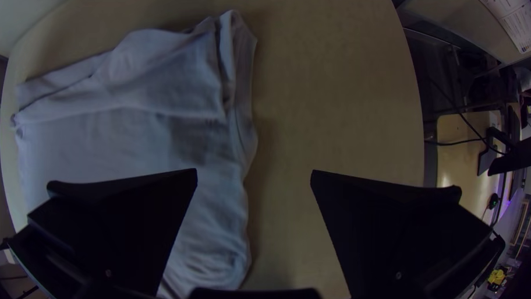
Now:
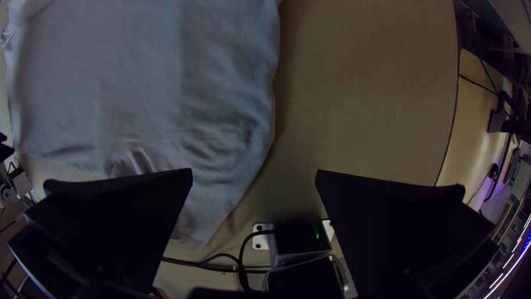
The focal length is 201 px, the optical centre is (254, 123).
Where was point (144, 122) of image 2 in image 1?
hidden
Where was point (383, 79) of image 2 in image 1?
hidden
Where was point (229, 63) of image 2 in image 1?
[213, 215]
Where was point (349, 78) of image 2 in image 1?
[308, 215]
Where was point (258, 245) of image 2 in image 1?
out of view
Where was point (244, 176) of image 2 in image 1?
[232, 283]
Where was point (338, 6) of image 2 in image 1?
[297, 158]
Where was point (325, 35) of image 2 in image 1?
[286, 187]
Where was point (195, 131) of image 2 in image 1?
[194, 255]
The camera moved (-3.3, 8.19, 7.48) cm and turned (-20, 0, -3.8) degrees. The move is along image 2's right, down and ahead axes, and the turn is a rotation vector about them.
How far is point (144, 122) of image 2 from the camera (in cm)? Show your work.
In image 1: hidden, so can't triangulate
Depth by eye ≈ 19.5 cm
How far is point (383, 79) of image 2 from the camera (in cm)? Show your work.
In image 1: hidden, so can't triangulate
Depth by eye ≈ 18.5 cm
